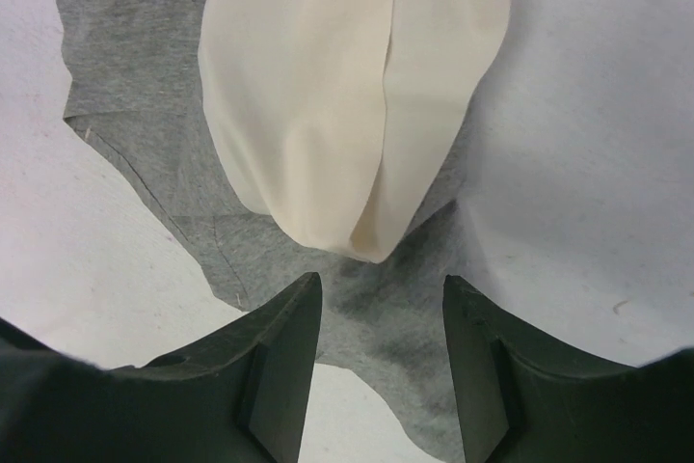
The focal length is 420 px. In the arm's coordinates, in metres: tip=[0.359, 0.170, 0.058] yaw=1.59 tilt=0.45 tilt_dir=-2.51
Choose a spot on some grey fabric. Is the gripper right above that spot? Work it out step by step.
Grey fabric: at (135, 116)
Going straight down, the gripper lands at: (398, 246)
Offset right in the image: about -0.133 m
Offset up in the image: about 0.040 m
Image right, in the arm's axes = (cos(yaw), sin(yaw)) = (cos(1.59), sin(1.59)) = (-0.019, 1.000)
Image up, in the arm's axes = (-sin(yaw), cos(yaw)) = (-1.000, -0.019)
Move = offset right * image right + offset up * image up = -0.133 * (-0.019, 1.000) + 0.040 * (-1.000, -0.019) = (-0.037, -0.134) m
Goal = tip + move = (0.359, 0.170) + (-0.037, -0.134) = (0.322, 0.036) m
Distance to move = sqrt((-0.037)^2 + (-0.134)^2) = 0.139 m
Lined up (within 0.02 m)? 0.139 >= 0.02, so no
